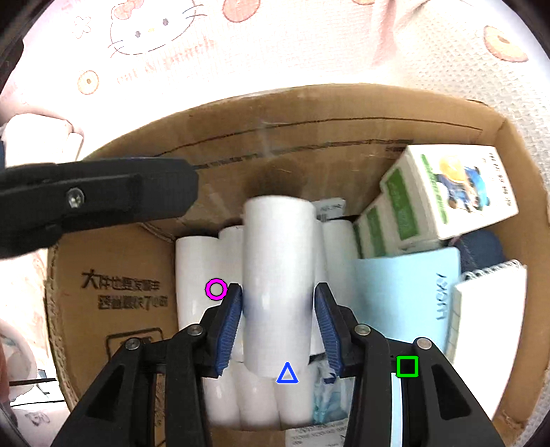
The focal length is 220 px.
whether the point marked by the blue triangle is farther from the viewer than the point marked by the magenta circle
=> no
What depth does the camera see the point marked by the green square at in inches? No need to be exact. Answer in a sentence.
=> Its depth is about 2 inches.
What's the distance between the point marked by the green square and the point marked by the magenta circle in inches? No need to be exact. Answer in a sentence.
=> They're about 6 inches apart.
